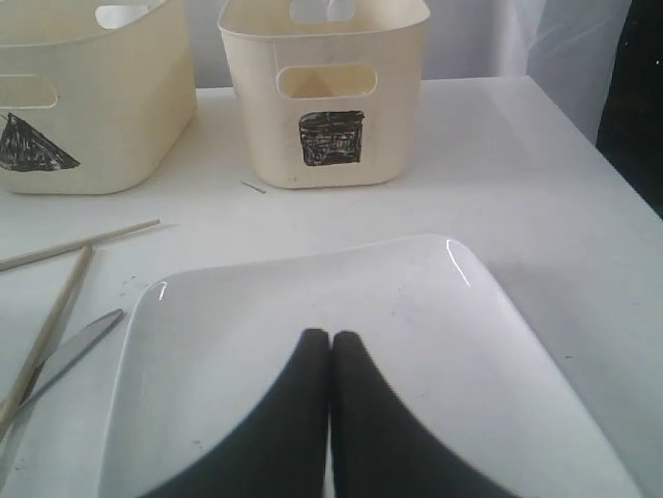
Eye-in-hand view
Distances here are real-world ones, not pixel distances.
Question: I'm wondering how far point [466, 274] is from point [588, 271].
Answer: 92 millimeters.

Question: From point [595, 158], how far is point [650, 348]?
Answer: 246 millimeters.

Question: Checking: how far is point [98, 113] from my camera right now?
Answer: 452 millimeters.

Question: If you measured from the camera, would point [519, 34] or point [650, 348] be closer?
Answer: Point [650, 348].

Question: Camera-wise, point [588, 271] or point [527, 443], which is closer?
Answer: Point [527, 443].

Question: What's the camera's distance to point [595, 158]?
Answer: 514 millimeters.

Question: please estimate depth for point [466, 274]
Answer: 379 millimeters.

